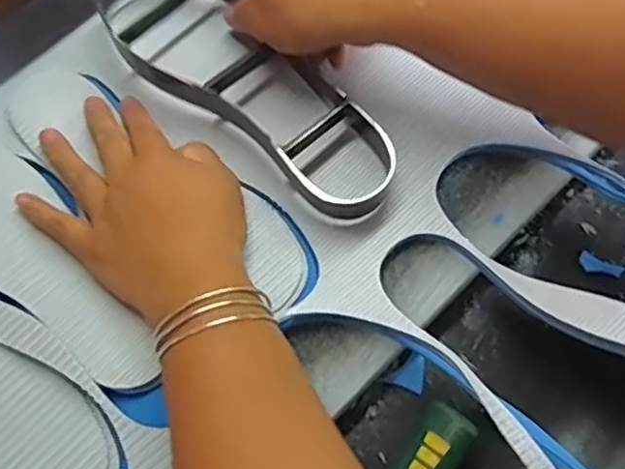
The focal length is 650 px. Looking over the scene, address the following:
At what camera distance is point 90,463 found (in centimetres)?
37.6

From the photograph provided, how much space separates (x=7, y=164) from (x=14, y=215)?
3.7 cm

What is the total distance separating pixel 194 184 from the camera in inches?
15.02

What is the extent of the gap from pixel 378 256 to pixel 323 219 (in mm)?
42

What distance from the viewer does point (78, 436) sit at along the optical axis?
0.381 metres

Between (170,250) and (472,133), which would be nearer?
(170,250)

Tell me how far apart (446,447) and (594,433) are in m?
0.096

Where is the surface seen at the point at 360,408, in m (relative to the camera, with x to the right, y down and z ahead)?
(0.030, 0.108, 0.416)

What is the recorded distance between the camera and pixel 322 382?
1.265 feet

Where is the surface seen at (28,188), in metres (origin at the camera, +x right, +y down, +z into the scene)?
(-0.183, -0.031, 0.421)

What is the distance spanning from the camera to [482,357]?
1.381 feet

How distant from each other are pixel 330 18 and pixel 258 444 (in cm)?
23.1

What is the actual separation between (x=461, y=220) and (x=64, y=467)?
277mm

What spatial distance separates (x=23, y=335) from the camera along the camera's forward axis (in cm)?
38.6

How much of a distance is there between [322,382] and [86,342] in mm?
139

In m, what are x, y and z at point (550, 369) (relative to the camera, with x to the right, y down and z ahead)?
(0.149, 0.083, 0.413)

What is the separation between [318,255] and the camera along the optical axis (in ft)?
1.321

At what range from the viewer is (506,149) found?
0.422 metres

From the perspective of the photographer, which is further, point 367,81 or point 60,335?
point 367,81

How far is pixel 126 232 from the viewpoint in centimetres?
37.2
